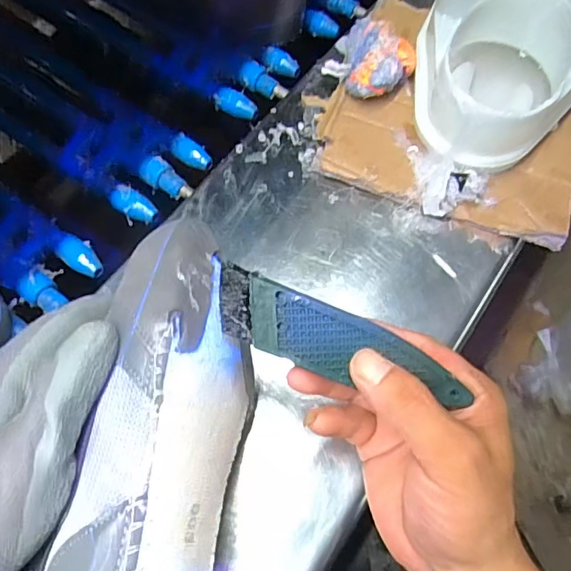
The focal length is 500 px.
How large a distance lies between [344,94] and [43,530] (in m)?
0.372

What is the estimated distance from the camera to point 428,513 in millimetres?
218

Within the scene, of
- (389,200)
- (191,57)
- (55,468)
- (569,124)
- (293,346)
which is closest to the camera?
(55,468)

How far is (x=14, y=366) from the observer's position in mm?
221

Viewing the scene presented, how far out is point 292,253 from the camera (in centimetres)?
37.1

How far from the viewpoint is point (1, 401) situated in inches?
8.33

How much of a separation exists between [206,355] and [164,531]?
0.080m

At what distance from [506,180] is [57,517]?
37.4cm

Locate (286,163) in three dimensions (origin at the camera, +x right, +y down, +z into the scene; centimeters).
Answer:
(0.1, -9.9, 40.6)

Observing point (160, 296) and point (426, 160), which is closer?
point (160, 296)

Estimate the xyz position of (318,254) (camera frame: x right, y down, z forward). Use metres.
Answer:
(0.024, -0.023, 0.372)

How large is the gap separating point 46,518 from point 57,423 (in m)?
0.039

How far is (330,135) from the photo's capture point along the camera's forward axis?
402mm

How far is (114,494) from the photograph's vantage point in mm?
210

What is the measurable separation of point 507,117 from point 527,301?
914 mm

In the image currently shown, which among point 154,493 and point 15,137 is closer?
point 154,493

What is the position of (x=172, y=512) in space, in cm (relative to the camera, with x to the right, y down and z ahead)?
(-5.0, 10.0, 22.0)

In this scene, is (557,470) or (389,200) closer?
(389,200)

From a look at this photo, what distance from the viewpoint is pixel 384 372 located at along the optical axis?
0.229 meters

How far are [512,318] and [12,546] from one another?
1120 mm

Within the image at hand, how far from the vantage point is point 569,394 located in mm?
934

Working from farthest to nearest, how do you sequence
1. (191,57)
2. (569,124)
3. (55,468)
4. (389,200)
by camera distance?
(191,57)
(569,124)
(389,200)
(55,468)

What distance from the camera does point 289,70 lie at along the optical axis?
1.642ft
